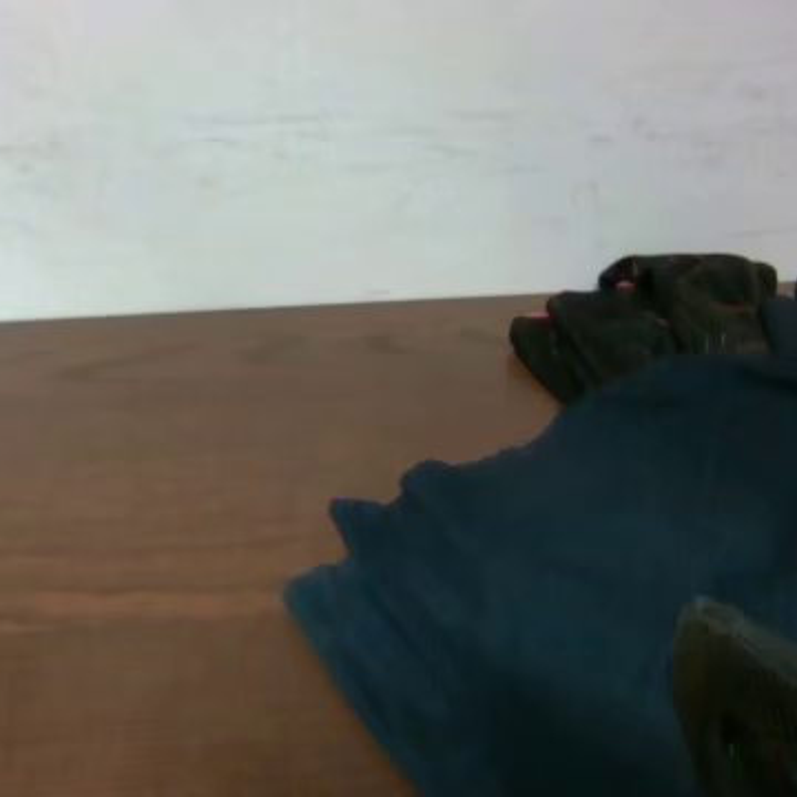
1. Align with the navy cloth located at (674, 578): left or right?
Should be right.
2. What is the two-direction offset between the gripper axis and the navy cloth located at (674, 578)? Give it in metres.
Move the gripper 0.15 metres right and 0.13 metres down.
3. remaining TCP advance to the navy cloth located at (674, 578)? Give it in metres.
Still 0.17 metres.
